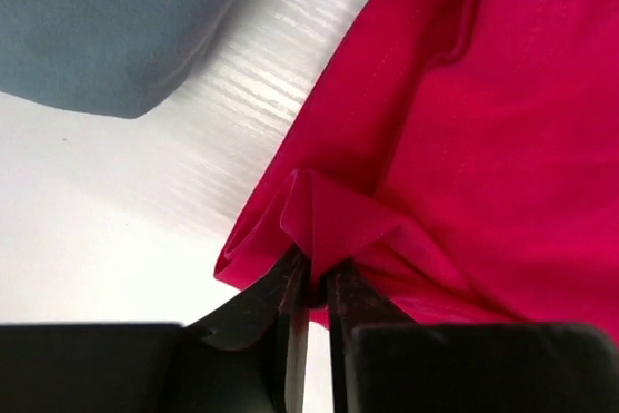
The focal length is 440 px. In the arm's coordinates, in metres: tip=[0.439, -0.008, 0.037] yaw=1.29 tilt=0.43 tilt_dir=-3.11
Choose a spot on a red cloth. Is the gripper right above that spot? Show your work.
Red cloth: at (333, 225)
Spot straight below the gripper: (328, 222)
Error right in the picture ~ 0.007 m
Error up in the picture ~ 0.018 m
Picture right, in the arm's axes = (cos(yaw), sin(yaw)) = (cos(1.29), sin(1.29)) = (0.277, 0.961)
Picture up, in the arm's axes = (-sin(yaw), cos(yaw)) = (-0.961, 0.277)
Move = error right * picture right + error up * picture up = 0.007 * (0.277, 0.961) + 0.018 * (-0.961, 0.277) = (-0.015, 0.012) m
New position = tip + move = (0.439, -0.008) + (-0.015, 0.012) = (0.424, 0.004) m
Length of the move = sqrt((-0.015)**2 + 0.012**2) = 0.019 m
Lined up (within 0.02 m)? 0.019 < 0.02, so yes
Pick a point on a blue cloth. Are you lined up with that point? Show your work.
Blue cloth: at (100, 8)
Spot straight below the gripper: (328, 222)
Error right in the picture ~ -0.045 m
Error up in the picture ~ 0.077 m
Picture right, in the arm's axes = (cos(yaw), sin(yaw)) = (cos(1.29), sin(1.29)) = (0.277, 0.961)
Picture up, in the arm's axes = (-sin(yaw), cos(yaw)) = (-0.961, 0.277)
Move = error right * picture right + error up * picture up = -0.045 * (0.277, 0.961) + 0.077 * (-0.961, 0.277) = (-0.086, -0.022) m
New position = tip + move = (0.439, -0.008) + (-0.086, -0.022) = (0.353, -0.030) m
Length of the move = sqrt((-0.086)**2 + (-0.022)**2) = 0.089 m
Lined up (within 0.02 m)? 0.089 >= 0.02, so no
